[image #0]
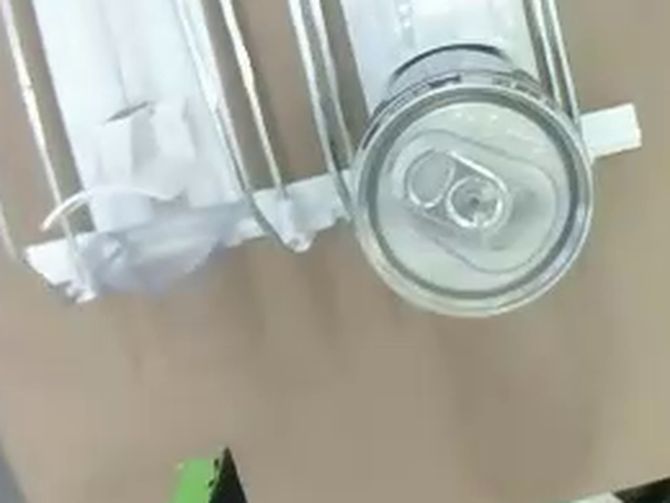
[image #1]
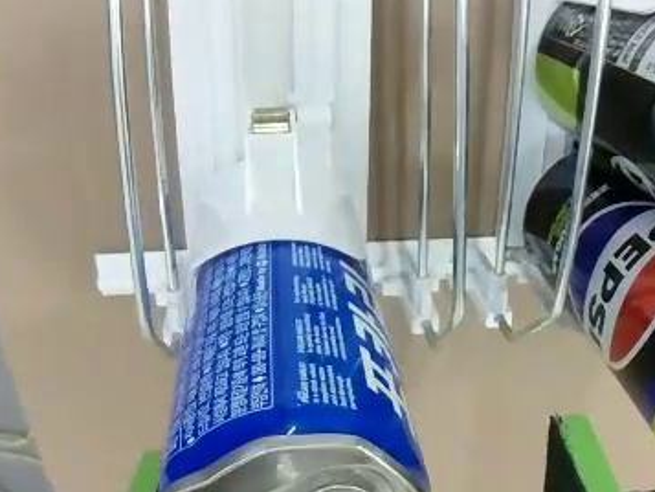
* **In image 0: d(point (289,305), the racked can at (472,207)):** 18.1 cm.
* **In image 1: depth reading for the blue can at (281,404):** 11.1 cm.
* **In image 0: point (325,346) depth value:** 38.3 cm.
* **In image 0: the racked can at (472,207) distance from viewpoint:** 20.7 cm.
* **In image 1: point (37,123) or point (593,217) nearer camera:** Point (593,217).
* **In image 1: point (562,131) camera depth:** 22.5 cm.
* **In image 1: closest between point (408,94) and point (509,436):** Point (408,94).
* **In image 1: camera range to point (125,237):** 24.0 cm.
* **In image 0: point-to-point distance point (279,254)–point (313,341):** 3.9 cm.
